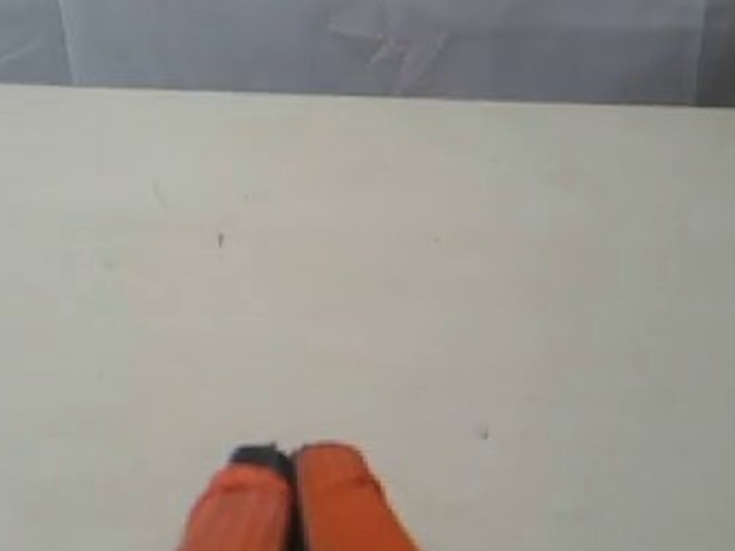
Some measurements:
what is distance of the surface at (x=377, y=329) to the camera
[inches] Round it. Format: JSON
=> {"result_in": 19}
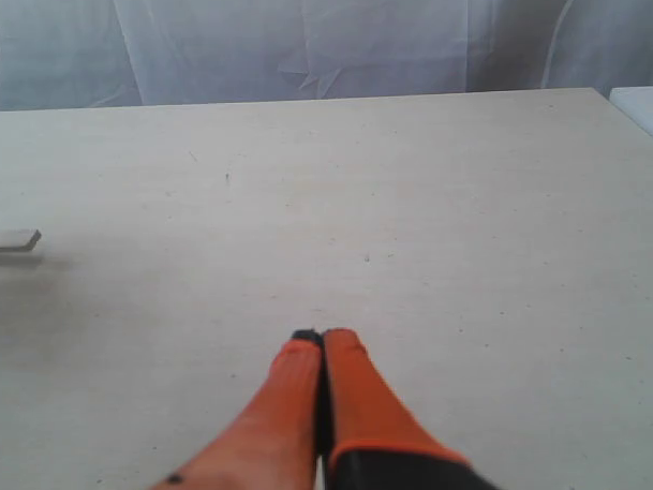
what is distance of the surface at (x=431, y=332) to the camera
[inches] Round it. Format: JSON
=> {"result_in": 14}
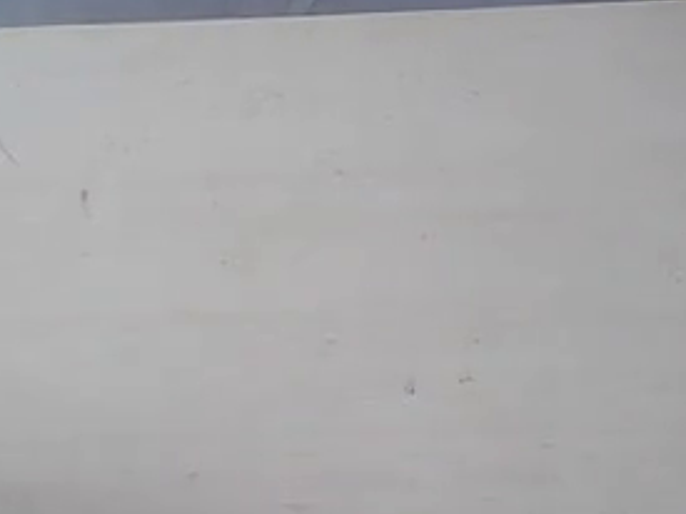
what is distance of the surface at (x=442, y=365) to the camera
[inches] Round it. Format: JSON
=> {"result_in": 17}
